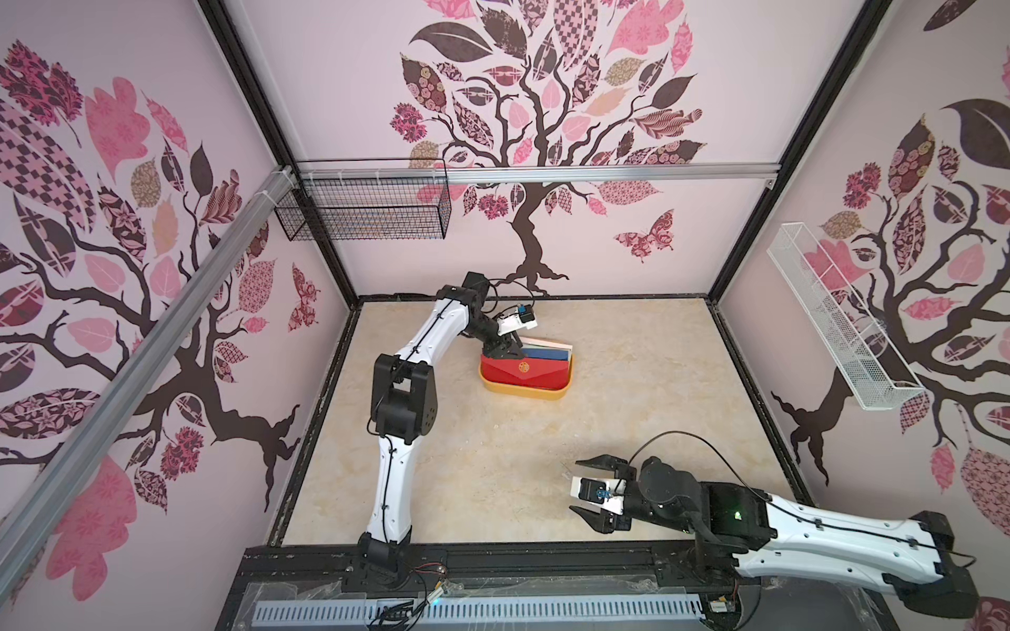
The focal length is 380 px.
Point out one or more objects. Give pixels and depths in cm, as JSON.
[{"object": "aluminium rail", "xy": [103, 427], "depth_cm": 48.6}, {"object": "white wire basket", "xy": [859, 353], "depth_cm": 76.0}, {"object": "yellow plastic storage box", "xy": [499, 387], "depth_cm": 96.4}, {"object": "black wire basket", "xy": [306, 213], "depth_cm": 100.1}]
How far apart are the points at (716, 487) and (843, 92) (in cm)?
85.1
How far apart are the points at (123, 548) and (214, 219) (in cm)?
54.5
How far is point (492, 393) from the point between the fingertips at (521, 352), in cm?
14.1
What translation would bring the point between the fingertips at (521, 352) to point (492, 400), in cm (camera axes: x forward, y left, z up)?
5.1, 7.5, -13.1
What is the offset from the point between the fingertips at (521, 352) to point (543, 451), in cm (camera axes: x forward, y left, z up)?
-3.5, -5.4, -23.8
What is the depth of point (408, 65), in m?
0.80
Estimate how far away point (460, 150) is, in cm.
93.6
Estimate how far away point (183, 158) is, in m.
0.64
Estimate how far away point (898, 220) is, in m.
0.68
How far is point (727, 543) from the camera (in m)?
0.51
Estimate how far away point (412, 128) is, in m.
0.90
